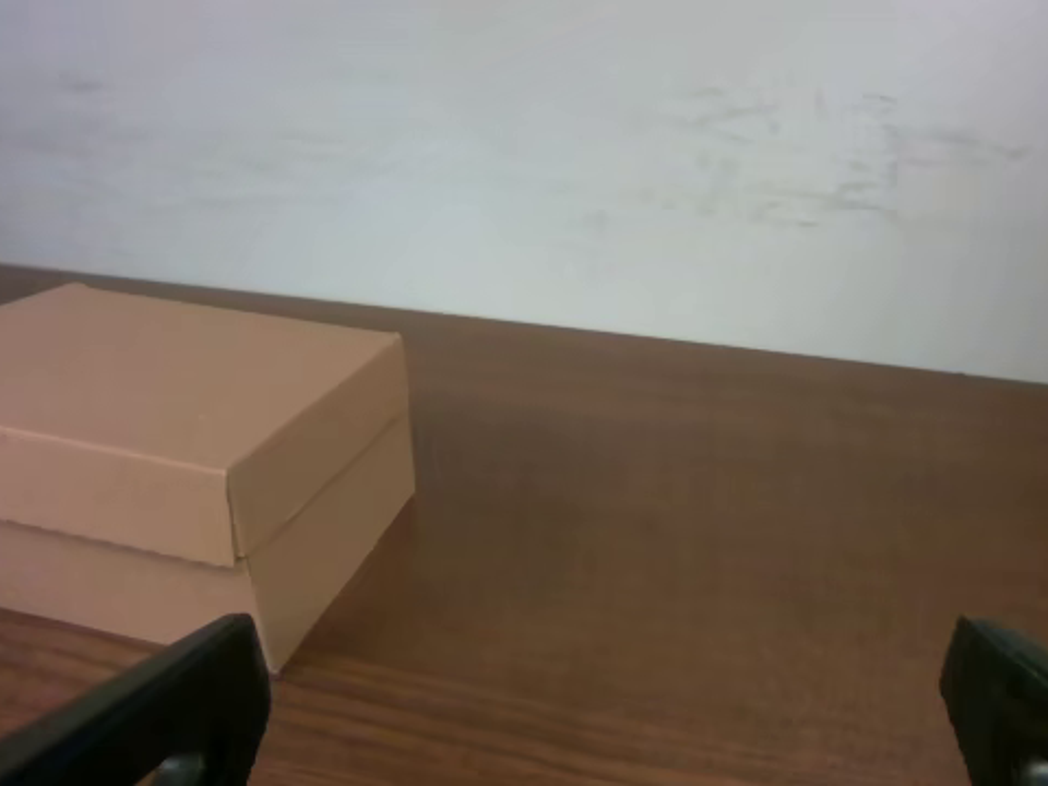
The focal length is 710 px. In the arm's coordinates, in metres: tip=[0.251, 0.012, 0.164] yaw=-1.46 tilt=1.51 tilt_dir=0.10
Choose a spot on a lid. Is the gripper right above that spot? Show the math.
Lid: pixel (145, 422)
Going straight down, the gripper lands: below the picture
Offset right in the picture: about -0.174 m
Offset up in the picture: about 0.163 m
Picture right, in the arm's axes = (cos(yaw), sin(yaw)) = (cos(-1.46), sin(-1.46)) = (0.111, -0.994)
Picture up, in the arm's axes = (-sin(yaw), cos(yaw)) = (0.994, 0.111)
Move = offset right * picture right + offset up * picture up = -0.174 * (0.111, -0.994) + 0.163 * (0.994, 0.111) = (0.143, 0.191) m
Goal = tip + move = (0.251, 0.012) + (0.143, 0.191) = (0.394, 0.203) m
Distance to move = sqrt(0.143^2 + 0.191^2) = 0.239 m
Lined up (within 0.02 m)? 0.239 >= 0.02, so no
